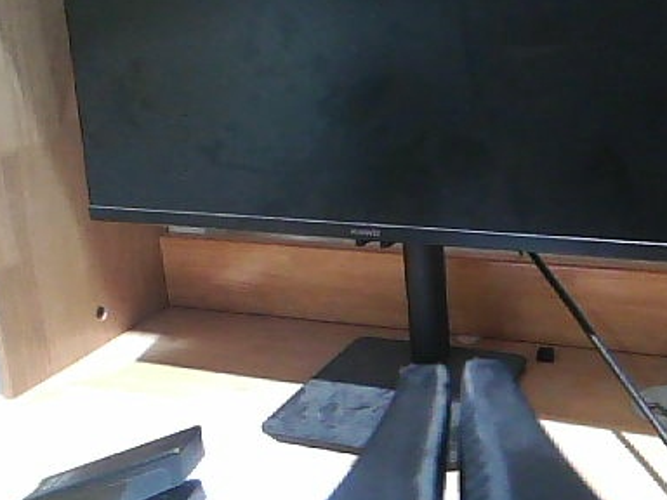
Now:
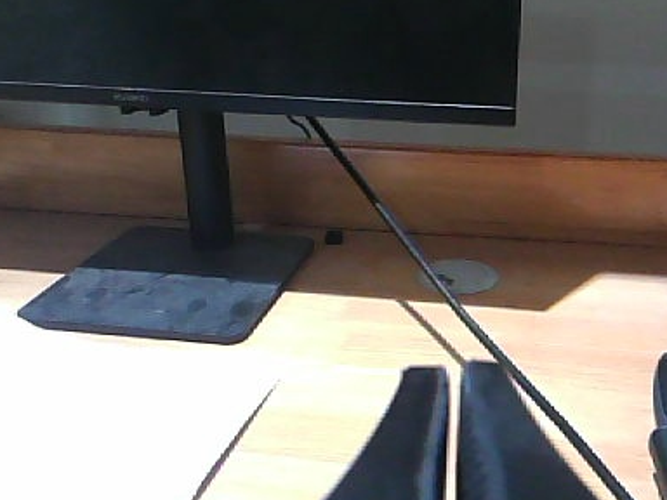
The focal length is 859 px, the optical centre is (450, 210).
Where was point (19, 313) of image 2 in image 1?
[263, 426]
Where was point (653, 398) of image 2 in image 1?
out of view
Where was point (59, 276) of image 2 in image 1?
[297, 388]
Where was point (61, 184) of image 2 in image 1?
[297, 294]
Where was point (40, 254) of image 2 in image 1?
[280, 362]
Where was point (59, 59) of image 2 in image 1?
[305, 198]
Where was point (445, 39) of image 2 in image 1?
[664, 180]
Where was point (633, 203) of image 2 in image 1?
out of view
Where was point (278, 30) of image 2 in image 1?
[500, 172]
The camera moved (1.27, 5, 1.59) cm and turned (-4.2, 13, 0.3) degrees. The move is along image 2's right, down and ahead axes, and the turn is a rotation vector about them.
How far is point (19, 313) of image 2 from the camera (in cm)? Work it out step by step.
Same point in image 1: (263, 426)
Lens distortion: small
Corrected for the turn = (263, 426) rotated by (4.2, -13, -0.3) degrees = (50, 376)
Disparity in y = 376 - 313 = 63 px
Pixels from centre = 376 - 210 = 166 px
Depth = (focal length * move down - pixels from centre * move ahead) / disparity = (859 * 5 - 166 * 1.59) / 63 = (4295 - 263.94) / 63 = 4031.06 / 63 = 64.0 cm
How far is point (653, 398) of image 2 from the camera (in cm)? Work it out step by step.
Same point in image 1: out of view, so can't triangulate
Depth by eye ~ 52.8 cm
